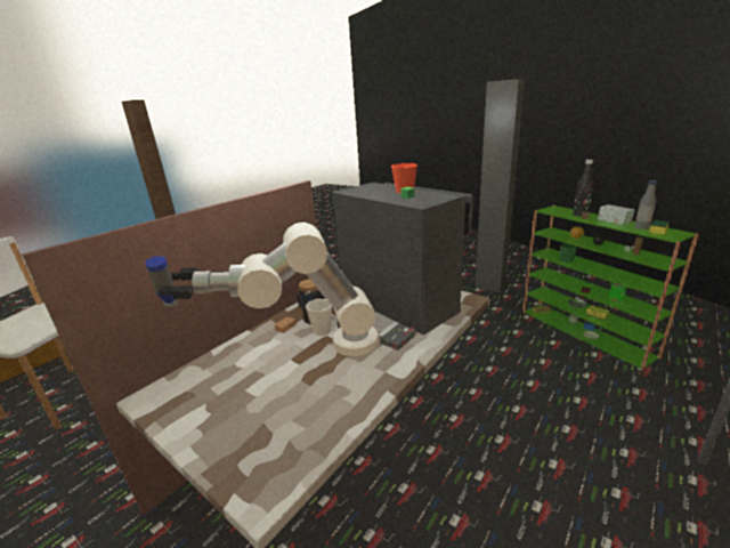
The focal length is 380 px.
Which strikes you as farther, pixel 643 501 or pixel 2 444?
pixel 2 444

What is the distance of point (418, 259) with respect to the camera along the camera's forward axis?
3.623 feet

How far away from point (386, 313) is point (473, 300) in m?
0.331

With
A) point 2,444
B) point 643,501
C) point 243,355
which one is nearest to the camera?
point 243,355

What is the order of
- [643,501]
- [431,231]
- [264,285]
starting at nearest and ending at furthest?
[264,285] < [431,231] < [643,501]

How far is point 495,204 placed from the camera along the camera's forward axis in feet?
8.626

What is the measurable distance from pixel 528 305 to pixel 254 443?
2292 mm

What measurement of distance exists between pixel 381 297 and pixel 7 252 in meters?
2.023

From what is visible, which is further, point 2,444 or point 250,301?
point 2,444

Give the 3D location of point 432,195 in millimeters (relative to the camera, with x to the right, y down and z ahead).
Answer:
(209, -240, 1170)

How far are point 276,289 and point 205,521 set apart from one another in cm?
104.2

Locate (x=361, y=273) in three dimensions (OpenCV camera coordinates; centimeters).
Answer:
(-1.4, -0.2, 134.0)

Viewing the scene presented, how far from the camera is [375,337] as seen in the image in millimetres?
1139

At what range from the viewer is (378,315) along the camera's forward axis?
4.339 feet

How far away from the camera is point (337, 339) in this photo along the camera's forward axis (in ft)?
3.742

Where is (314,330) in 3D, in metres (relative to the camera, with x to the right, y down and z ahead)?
(-0.164, 0.183, 1.230)

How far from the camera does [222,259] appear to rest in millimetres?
1477

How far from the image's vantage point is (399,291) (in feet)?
3.976

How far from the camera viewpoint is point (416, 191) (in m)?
1.244

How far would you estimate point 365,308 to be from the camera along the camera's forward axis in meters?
1.069

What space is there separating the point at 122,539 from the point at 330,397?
1074mm

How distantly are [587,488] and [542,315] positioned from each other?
49.70 inches

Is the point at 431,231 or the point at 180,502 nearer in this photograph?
the point at 431,231
